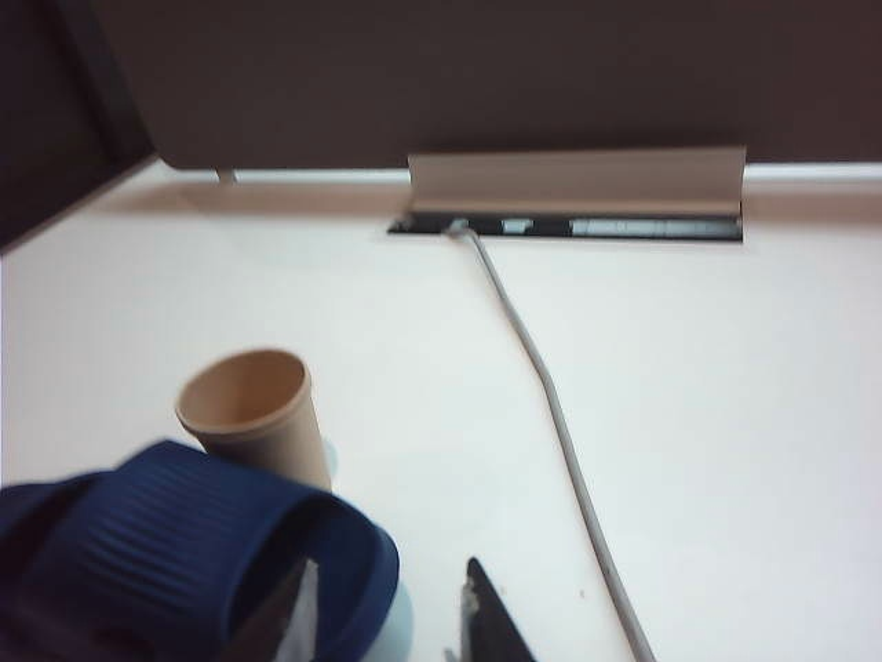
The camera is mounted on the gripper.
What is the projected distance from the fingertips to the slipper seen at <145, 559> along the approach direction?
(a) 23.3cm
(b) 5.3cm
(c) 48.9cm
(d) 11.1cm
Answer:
d
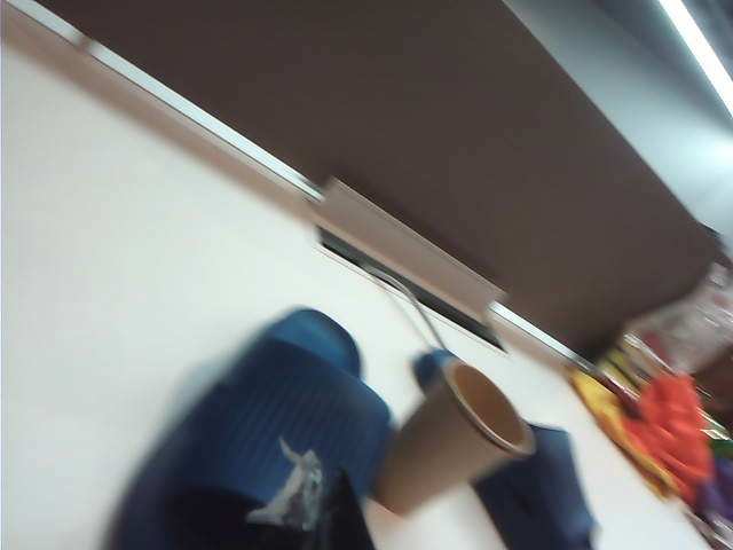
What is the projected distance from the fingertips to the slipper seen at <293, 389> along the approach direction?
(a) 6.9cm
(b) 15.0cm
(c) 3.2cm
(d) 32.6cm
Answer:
b
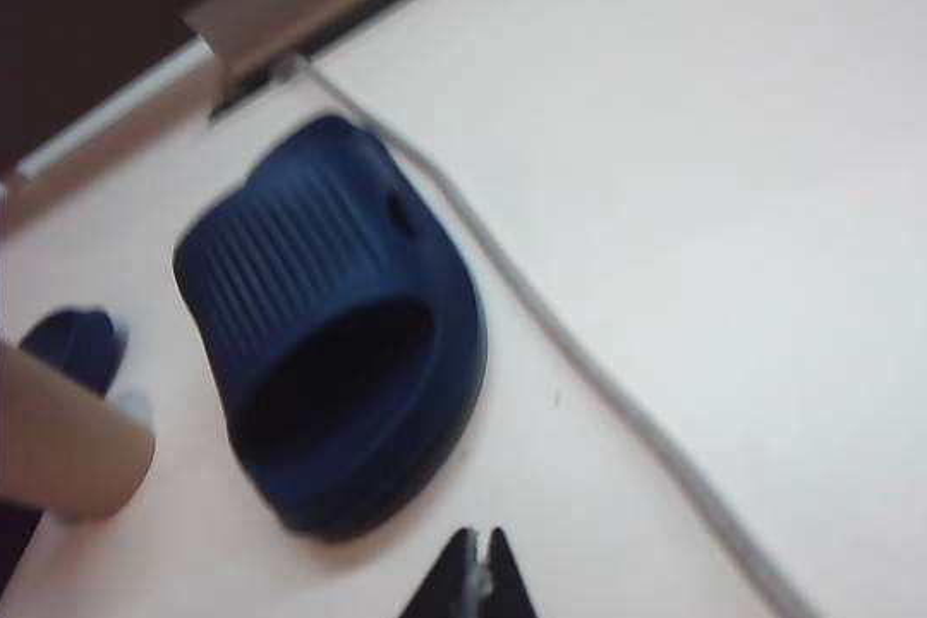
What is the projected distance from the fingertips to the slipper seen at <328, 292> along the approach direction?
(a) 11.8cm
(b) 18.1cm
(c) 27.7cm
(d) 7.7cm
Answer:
b
